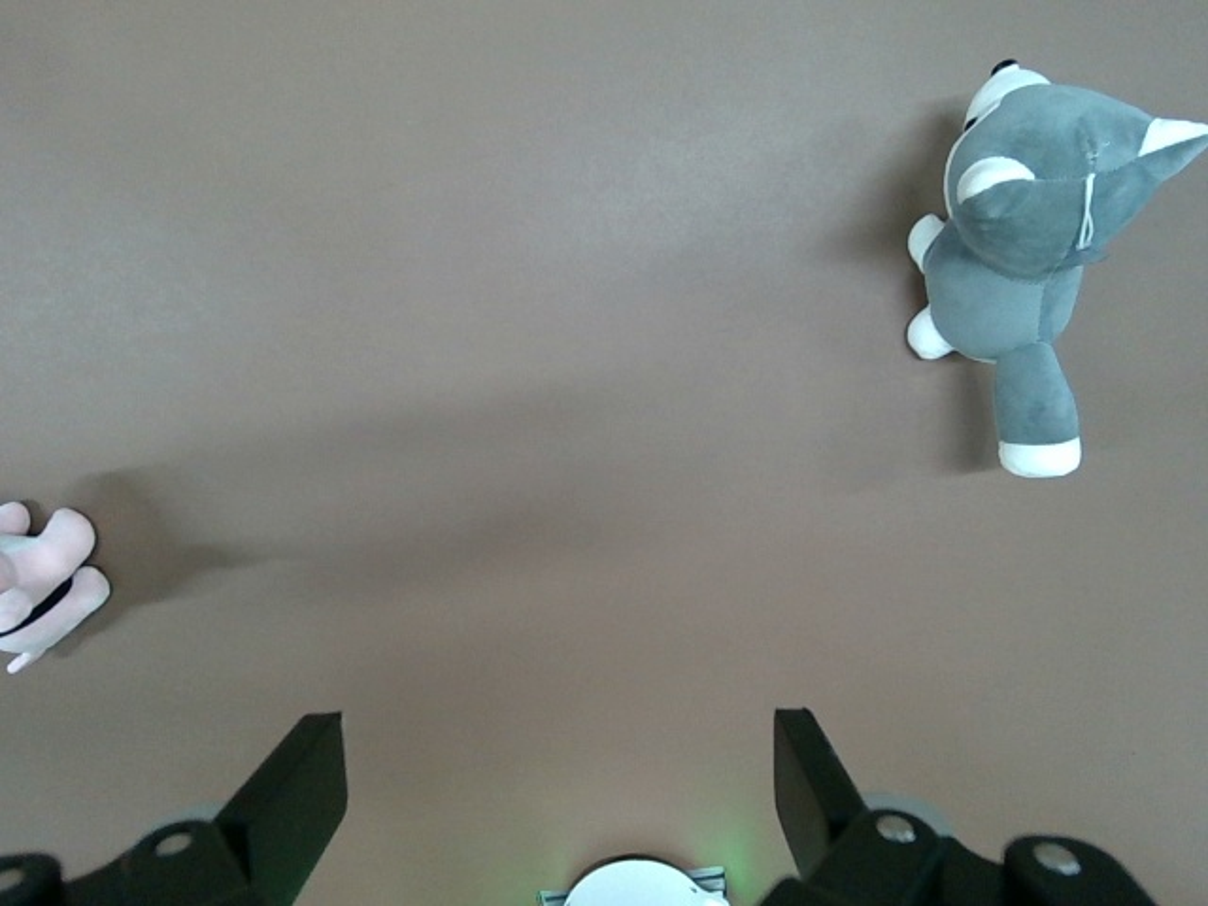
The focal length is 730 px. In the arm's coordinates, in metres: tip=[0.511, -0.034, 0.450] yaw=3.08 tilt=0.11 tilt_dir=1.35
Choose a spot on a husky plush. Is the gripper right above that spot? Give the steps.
Husky plush: at (1054, 165)
Where the gripper would land: (598, 407)
Error right in the image ~ 0.269 m
Error up in the image ~ 0.162 m
Image right, in the arm's axes = (cos(yaw), sin(yaw)) = (cos(3.08), sin(3.08)) = (-0.998, 0.062)
Image up, in the arm's axes = (-sin(yaw), cos(yaw)) = (-0.062, -0.998)
Move = error right * image right + error up * image up = 0.269 * (-0.998, 0.062) + 0.162 * (-0.062, -0.998) = (-0.279, -0.145) m
New position = tip + move = (0.511, -0.034) + (-0.279, -0.145) = (0.232, -0.179) m
Distance to move = sqrt((-0.279)**2 + (-0.145)**2) = 0.314 m
Lined up (within 0.02 m)? 0.314 >= 0.02, so no
